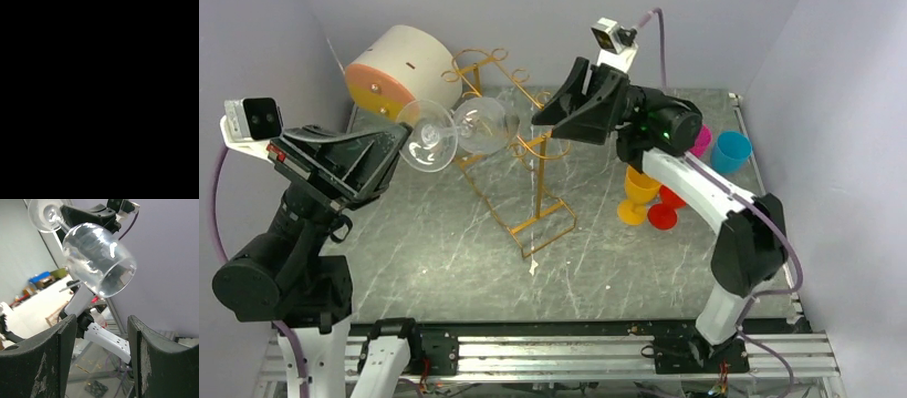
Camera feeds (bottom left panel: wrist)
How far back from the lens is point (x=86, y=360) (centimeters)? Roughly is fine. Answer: Approx. 140 centimeters
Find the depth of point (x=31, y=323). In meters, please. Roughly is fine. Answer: Approx. 2.77 meters
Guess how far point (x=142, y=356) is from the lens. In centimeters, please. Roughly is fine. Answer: Approx. 8 centimeters
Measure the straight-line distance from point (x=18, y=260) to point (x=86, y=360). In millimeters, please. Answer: Approx. 2593 millimeters
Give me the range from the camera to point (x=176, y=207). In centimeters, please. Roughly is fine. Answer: Approx. 53 centimeters
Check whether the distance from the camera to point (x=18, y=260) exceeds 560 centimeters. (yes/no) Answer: No
